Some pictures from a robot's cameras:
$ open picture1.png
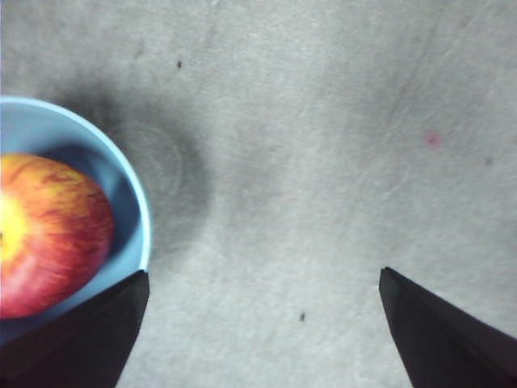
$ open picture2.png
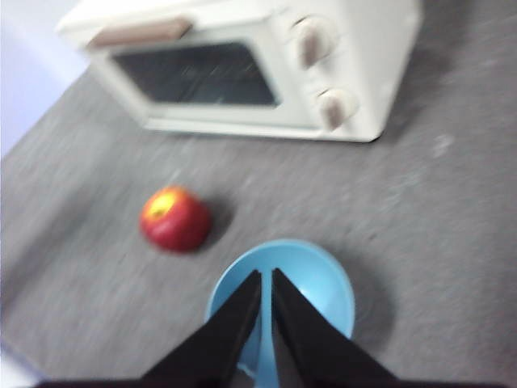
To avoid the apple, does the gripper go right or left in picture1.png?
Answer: Right.
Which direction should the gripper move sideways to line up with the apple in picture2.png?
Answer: Left.
